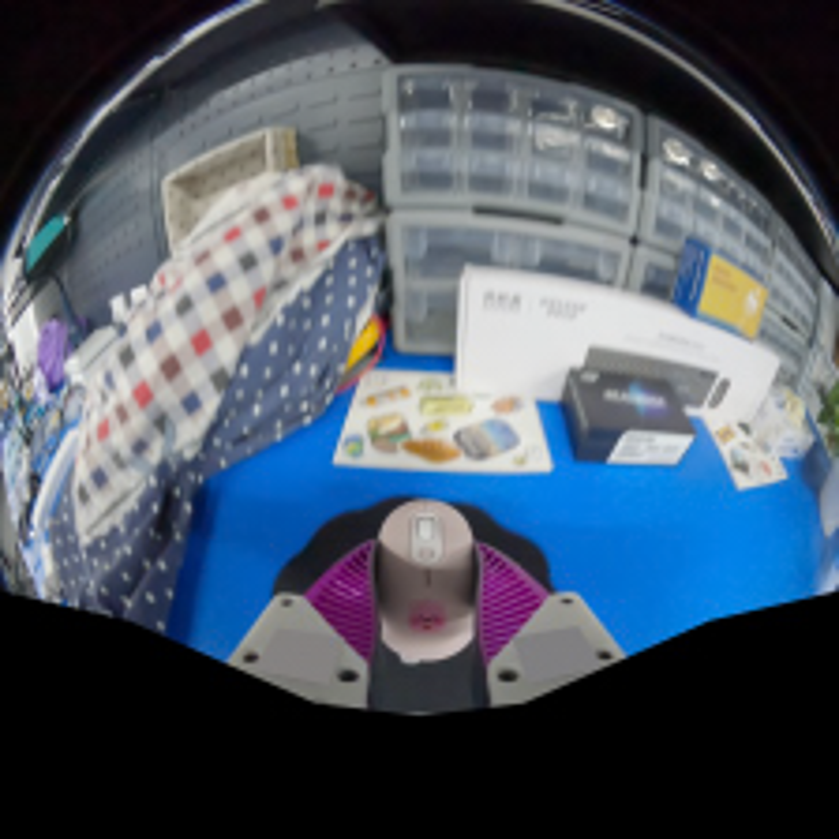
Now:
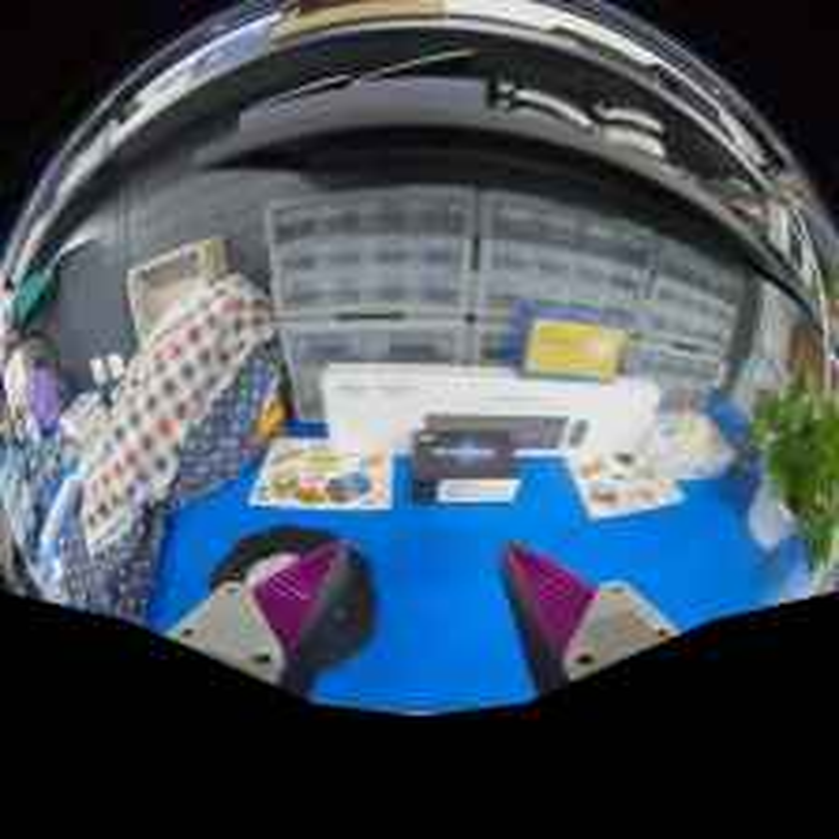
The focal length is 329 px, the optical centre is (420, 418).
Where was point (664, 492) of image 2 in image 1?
[775, 467]
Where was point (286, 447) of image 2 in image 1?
[383, 383]
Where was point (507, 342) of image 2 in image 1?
[667, 277]
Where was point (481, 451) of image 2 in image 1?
[652, 399]
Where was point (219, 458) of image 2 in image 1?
[287, 393]
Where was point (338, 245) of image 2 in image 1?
[485, 123]
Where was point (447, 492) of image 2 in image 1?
[622, 448]
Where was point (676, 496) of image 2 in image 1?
[782, 473]
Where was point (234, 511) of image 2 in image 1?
[310, 472]
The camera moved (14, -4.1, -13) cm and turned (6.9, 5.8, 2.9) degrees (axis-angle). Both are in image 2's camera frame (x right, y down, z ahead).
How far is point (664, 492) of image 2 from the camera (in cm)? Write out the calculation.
Match in image 1: (775, 467)
Lens distortion: too large to triangulate
Depth by eye ≈ 43.1 cm
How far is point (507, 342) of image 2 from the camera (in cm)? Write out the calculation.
Match in image 1: (667, 277)
Lens distortion: too large to triangulate
Depth by eye ≈ 46.6 cm
